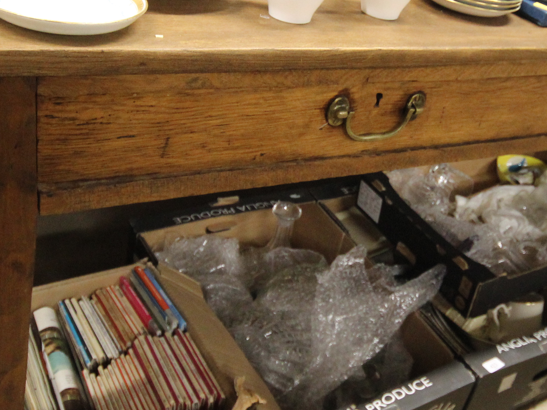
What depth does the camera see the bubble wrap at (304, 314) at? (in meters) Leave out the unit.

1.32

